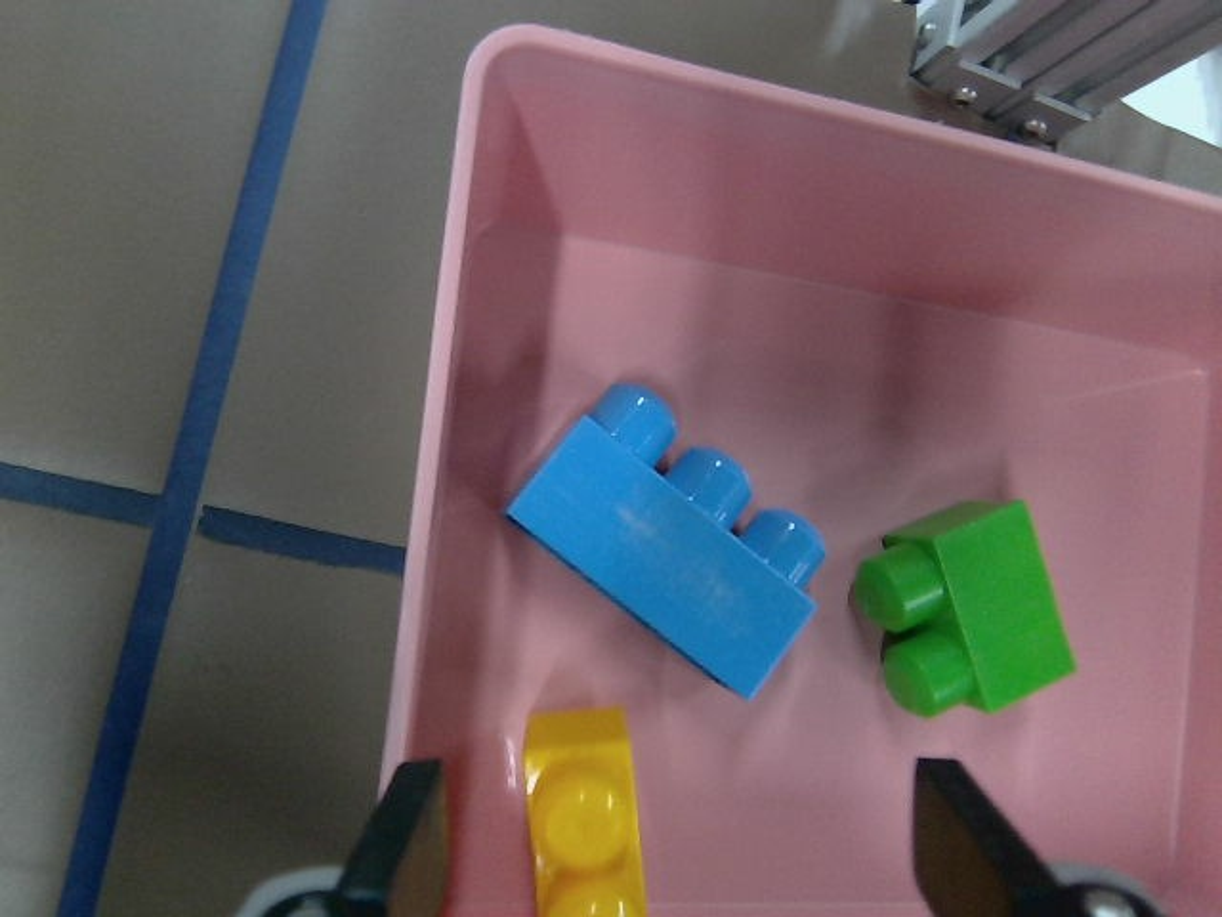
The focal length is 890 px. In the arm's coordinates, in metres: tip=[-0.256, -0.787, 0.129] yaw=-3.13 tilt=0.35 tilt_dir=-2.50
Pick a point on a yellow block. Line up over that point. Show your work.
Yellow block: pixel (579, 749)
Going straight down, the gripper lands at: (542, 676)
Error right in the picture ≈ 0.003 m
Error up in the picture ≈ -0.015 m
Picture right, in the arm's axes = (cos(yaw), sin(yaw)) = (cos(-3.13), sin(-3.13)) = (-1.000, -0.012)
Picture up, in the arm's axes = (-sin(yaw), cos(yaw)) = (0.012, -1.000)
Move = error right × picture right + error up × picture up = 0.003 × (-1.000, -0.012) + (-0.015) × (0.012, -1.000) = (-0.003, 0.015) m
New position = tip + move = (-0.256, -0.787) + (-0.003, 0.015) = (-0.259, -0.772) m
Length of the move = √((-0.003)² + 0.015²) = 0.015 m
Already lined up (within 0.02 m)? 0.015 < 0.02, so yes
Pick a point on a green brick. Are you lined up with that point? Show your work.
Green brick: pixel (961, 597)
Going straight down, the gripper lands at: (542, 676)
Error right in the picture ≈ 0.132 m
Error up in the picture ≈ 0.022 m
Picture right, in the arm's axes = (cos(yaw), sin(yaw)) = (cos(-3.13), sin(-3.13)) = (-1.000, -0.012)
Picture up, in the arm's axes = (-sin(yaw), cos(yaw)) = (0.012, -1.000)
Move = error right × picture right + error up × picture up = 0.132 × (-1.000, -0.012) + 0.022 × (0.012, -1.000) = (-0.132, -0.024) m
New position = tip + move = (-0.256, -0.787) + (-0.132, -0.024) = (-0.388, -0.811) m
Length of the move = √((-0.132)² + (-0.024)²) = 0.134 m
Lined up (within 0.02 m)? 0.134 ≥ 0.02, so no
